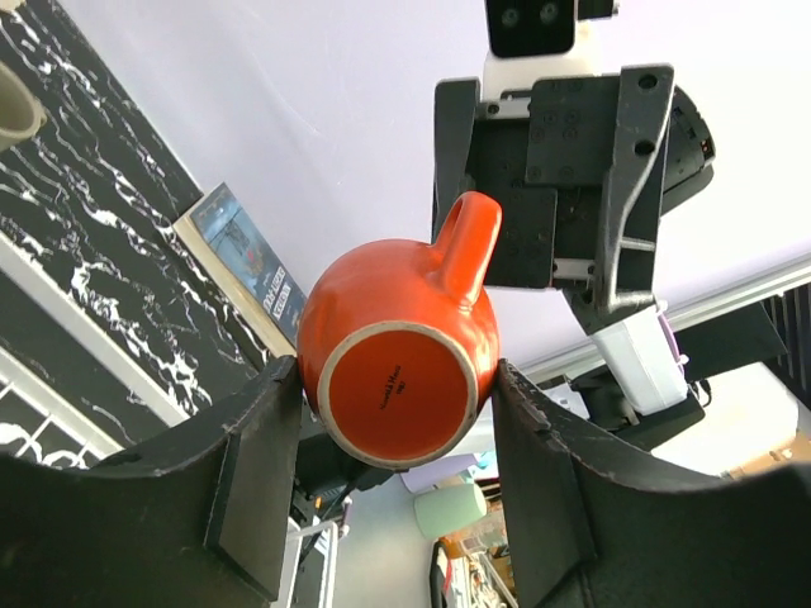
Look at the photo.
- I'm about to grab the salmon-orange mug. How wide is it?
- 0.053 metres
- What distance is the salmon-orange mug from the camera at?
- 0.114 metres
